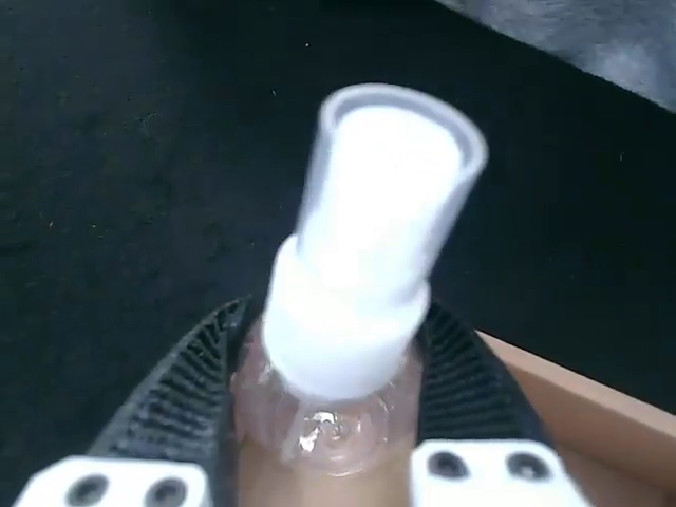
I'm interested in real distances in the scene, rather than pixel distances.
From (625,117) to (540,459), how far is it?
216 millimetres

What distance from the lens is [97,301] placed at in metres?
0.186

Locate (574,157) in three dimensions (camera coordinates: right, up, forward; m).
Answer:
(0.113, 0.042, 0.225)

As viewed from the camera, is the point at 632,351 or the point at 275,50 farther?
the point at 275,50

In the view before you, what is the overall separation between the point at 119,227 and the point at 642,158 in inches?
9.38

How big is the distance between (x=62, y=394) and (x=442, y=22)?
0.813ft

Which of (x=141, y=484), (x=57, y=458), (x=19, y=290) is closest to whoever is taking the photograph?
(x=141, y=484)

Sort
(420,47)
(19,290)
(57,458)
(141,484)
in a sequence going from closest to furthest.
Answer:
(141,484) → (57,458) → (19,290) → (420,47)

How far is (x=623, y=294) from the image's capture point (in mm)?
197

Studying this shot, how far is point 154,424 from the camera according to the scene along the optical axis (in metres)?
0.089

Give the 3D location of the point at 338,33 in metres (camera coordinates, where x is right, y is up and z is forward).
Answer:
(0.003, 0.113, 0.252)

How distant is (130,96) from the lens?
0.229 m

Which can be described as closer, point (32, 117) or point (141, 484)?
point (141, 484)

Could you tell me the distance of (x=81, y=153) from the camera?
0.214m

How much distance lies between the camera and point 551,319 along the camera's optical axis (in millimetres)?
191

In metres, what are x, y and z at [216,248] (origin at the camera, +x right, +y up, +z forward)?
(-0.048, 0.000, 0.197)

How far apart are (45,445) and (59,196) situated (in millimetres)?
99

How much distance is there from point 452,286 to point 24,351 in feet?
0.541

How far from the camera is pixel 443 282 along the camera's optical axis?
0.196m

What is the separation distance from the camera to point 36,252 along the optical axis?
0.194 metres

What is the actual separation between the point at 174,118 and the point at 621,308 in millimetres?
210

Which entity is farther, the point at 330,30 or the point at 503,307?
the point at 330,30

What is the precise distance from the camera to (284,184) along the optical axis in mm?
212
